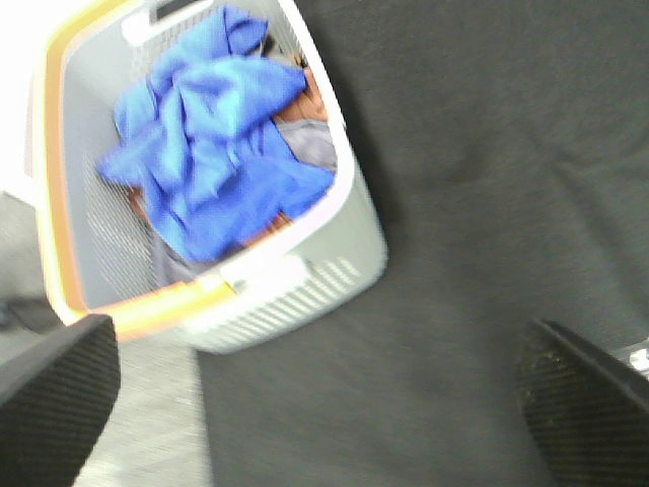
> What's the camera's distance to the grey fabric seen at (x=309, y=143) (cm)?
56.3 cm
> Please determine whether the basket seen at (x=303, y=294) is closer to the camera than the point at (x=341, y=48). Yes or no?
Yes
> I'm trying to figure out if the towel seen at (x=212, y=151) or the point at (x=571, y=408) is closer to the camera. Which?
The point at (x=571, y=408)
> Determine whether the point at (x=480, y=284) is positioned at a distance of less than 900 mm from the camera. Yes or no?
Yes
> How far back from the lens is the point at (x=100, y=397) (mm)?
111 mm
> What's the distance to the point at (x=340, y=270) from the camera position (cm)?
43.7 cm
